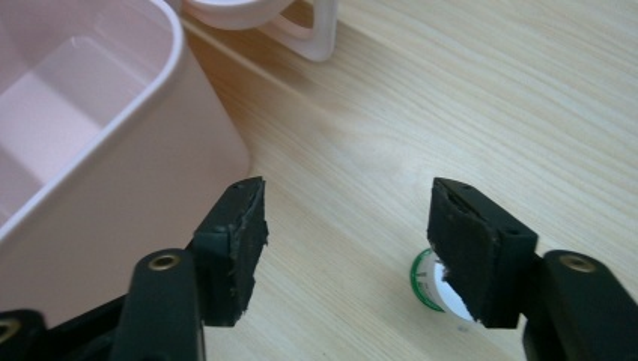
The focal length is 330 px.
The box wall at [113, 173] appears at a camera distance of 0.116 m.
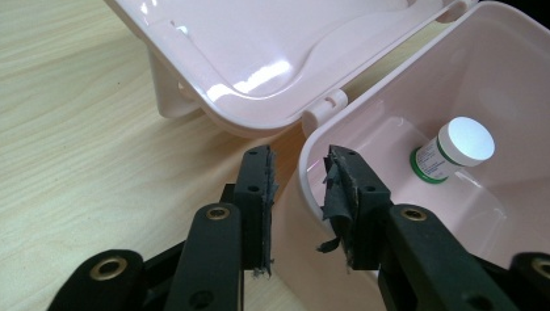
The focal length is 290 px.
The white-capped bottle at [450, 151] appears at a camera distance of 0.226 m.
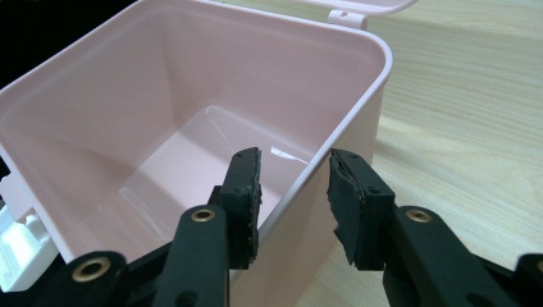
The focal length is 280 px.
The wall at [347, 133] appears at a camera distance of 0.109 m.
